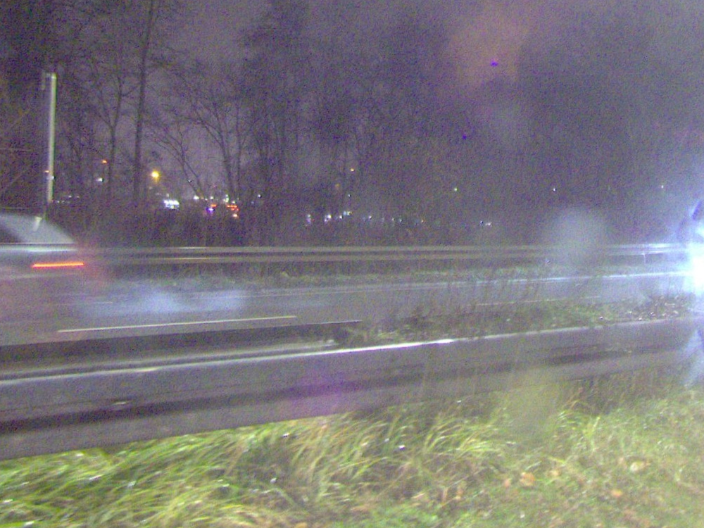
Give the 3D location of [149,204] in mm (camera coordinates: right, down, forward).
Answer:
(-4769, -1401, 17209)

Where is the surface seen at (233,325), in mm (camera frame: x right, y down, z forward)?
(-1410, 703, 8759)

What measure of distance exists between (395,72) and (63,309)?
30.9 m

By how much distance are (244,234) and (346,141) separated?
69.7ft

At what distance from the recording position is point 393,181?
23.1 m

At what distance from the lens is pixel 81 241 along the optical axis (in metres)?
9.88

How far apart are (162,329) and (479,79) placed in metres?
43.4

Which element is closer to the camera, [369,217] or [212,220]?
[212,220]

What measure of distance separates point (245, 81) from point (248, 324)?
35.5m

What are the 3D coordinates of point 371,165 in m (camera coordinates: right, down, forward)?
(0.68, -3.14, 22.85)

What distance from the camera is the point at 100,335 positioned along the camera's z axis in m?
10.00

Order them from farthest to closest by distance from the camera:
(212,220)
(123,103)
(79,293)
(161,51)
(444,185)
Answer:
1. (123,103)
2. (161,51)
3. (444,185)
4. (212,220)
5. (79,293)

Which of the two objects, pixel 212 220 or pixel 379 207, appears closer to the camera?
pixel 212 220

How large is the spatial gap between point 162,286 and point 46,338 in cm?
344

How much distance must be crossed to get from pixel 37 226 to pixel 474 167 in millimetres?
15527

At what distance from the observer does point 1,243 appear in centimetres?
942

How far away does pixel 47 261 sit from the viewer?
9602mm

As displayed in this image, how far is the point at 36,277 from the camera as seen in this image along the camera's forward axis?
9607 mm

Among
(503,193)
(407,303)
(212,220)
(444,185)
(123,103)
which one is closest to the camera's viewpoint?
(407,303)

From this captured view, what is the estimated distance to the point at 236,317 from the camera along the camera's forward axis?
9.52 meters

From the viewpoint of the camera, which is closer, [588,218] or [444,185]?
[444,185]

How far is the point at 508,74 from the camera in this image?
55.4 metres

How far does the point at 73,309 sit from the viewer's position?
9.87 m
